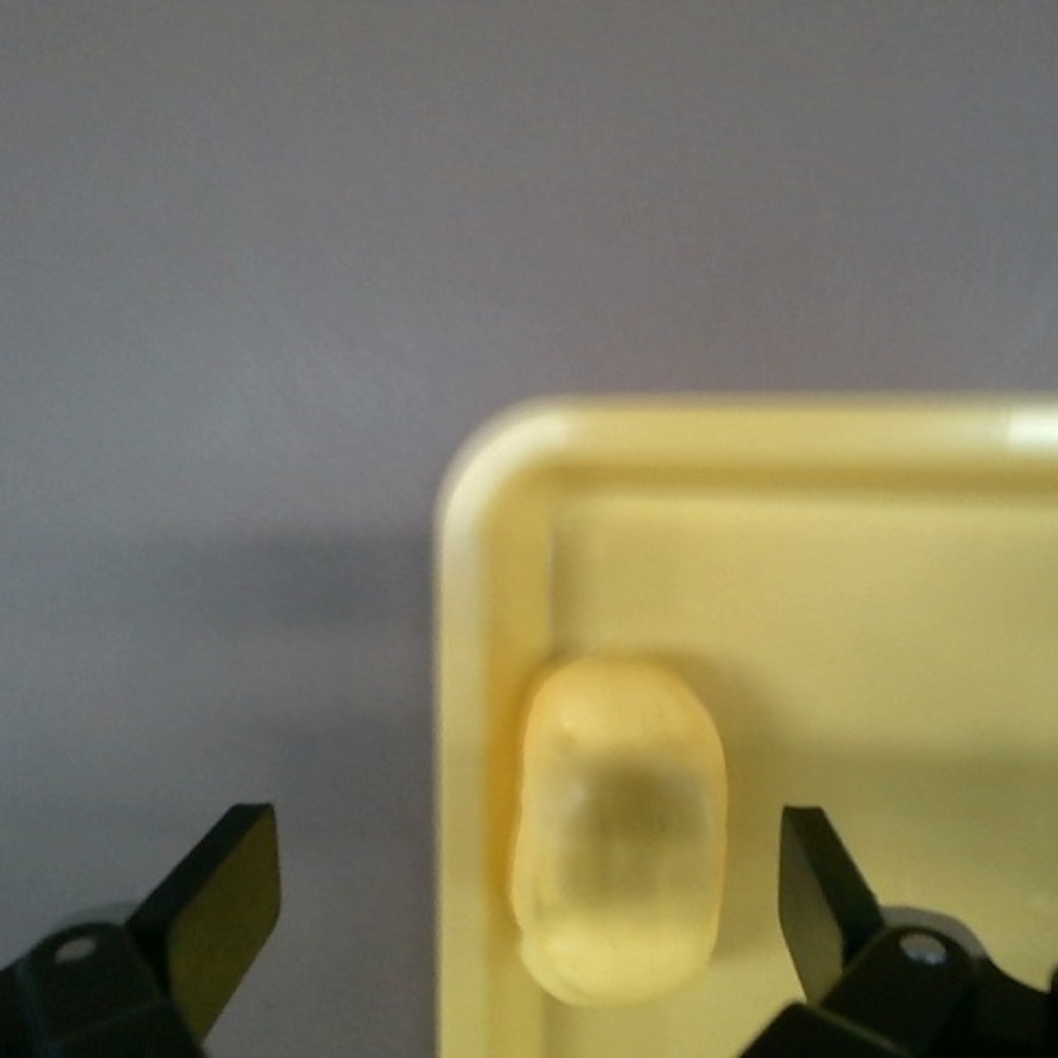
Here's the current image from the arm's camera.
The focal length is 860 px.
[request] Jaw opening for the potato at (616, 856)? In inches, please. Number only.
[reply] 2.3
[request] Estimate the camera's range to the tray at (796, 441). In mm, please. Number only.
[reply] 226
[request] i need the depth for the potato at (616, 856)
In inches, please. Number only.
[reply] 9.2
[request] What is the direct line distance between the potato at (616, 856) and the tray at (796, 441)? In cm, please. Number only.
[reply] 12.2
